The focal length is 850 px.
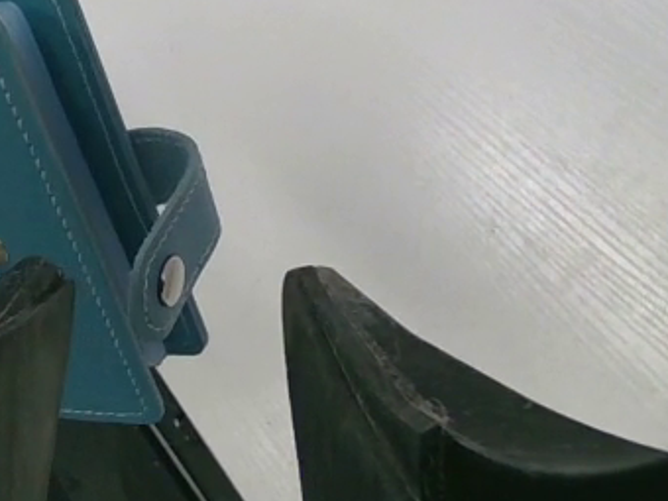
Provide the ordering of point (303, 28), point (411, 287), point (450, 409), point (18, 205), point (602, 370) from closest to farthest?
point (450, 409) → point (18, 205) → point (602, 370) → point (411, 287) → point (303, 28)

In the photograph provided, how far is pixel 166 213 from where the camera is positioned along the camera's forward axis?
183 mm

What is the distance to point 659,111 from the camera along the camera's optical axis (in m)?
0.443

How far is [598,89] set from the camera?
0.455 m

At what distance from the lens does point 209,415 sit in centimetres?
48.6

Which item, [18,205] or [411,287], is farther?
[411,287]

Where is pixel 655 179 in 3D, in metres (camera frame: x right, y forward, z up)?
(0.152, 0.437, 0.036)

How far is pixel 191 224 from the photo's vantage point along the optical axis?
0.635 ft

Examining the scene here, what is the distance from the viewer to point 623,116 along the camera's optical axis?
448 mm

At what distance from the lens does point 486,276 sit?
0.454m

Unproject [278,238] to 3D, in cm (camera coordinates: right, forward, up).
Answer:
(-3.4, 49.6, 0.8)

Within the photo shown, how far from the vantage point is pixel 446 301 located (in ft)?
1.500

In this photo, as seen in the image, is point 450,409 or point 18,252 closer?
point 450,409

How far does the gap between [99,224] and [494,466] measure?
0.134 m

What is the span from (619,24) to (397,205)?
147 mm

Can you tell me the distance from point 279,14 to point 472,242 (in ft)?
0.628

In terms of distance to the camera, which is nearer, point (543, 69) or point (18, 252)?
point (18, 252)

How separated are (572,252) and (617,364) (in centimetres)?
5.6

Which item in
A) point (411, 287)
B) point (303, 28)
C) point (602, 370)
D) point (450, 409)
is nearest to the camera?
point (450, 409)

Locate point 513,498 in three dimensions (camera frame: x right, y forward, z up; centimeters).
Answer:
(1.0, 5.1, -1.4)

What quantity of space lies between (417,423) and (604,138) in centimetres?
39.7

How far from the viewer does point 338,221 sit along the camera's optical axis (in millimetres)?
486

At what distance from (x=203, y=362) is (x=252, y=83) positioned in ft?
0.570
